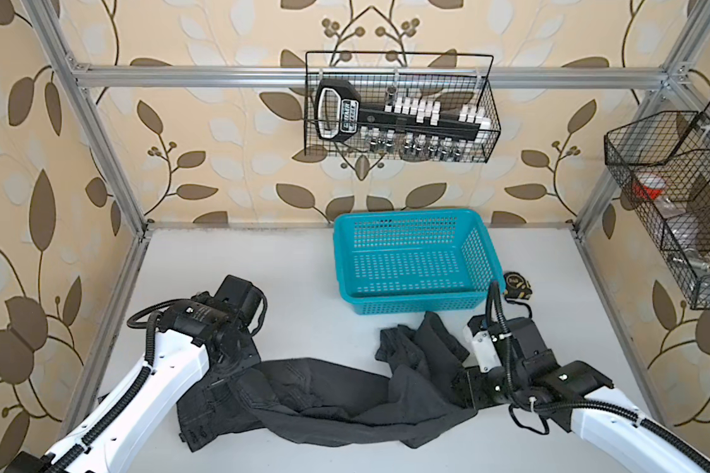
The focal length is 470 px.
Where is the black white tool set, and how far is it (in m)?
(340, 115), 0.865 m
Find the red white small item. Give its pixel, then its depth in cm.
(650, 188), 82.3 cm
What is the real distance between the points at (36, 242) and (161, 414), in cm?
54.9
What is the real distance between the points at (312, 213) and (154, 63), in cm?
50.1
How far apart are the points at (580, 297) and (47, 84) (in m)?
1.228
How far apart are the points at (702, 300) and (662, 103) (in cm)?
49.8
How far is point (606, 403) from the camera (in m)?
0.532
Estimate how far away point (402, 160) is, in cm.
112.1
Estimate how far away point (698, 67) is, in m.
0.887
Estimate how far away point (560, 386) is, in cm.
58.3
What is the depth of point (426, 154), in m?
0.913
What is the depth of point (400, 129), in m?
0.874
